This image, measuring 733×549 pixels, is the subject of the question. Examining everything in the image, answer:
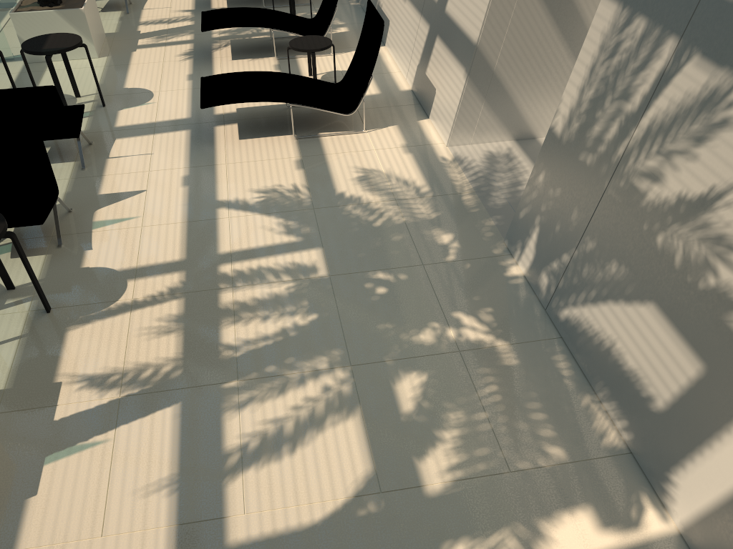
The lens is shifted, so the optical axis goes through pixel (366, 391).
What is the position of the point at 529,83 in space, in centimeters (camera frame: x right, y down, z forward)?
(174, -328, 667)

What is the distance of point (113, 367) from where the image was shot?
4584 mm

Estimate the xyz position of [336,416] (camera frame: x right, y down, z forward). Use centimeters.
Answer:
(-21, 18, 422)

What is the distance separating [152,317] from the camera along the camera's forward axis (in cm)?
499

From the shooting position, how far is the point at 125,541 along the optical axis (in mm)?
3578

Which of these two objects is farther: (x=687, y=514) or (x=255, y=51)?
(x=255, y=51)

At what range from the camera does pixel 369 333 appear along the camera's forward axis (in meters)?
4.81

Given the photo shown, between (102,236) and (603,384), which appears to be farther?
(102,236)

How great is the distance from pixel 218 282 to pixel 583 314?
2950mm

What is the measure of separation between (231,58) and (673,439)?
836 centimetres

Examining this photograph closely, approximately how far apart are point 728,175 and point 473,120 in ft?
13.4

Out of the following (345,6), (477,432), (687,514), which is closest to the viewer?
(687,514)

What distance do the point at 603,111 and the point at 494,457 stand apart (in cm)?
251

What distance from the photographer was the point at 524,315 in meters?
4.94

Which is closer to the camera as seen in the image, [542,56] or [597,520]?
[597,520]

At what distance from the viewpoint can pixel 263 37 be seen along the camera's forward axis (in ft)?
31.9

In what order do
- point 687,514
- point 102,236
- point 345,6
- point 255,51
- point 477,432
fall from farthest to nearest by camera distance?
1. point 345,6
2. point 255,51
3. point 102,236
4. point 477,432
5. point 687,514

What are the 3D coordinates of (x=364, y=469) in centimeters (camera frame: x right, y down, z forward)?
(-1, 49, 391)

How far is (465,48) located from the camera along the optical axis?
21.5 feet

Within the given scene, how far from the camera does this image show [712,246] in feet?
11.1

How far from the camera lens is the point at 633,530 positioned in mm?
3585

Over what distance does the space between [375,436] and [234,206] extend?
327 centimetres

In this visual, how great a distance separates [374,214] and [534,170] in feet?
5.17
